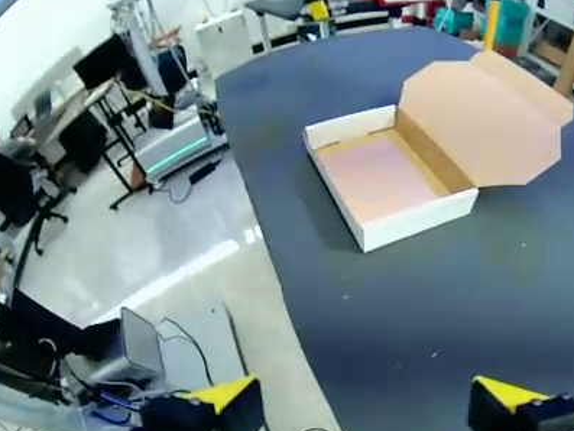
I'd like the distance from the camera to the box located at (392, 177). Report lengths in centimetres. Roughly is fine. Format: JSON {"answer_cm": 37}
So which is further, the surface at (469, 242) or the surface at (469, 35)? Format: JSON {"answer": "surface at (469, 35)"}
Looking at this photo, is the surface at (232, 51) farther from the camera than the surface at (282, 45)? Format: JSON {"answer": false}
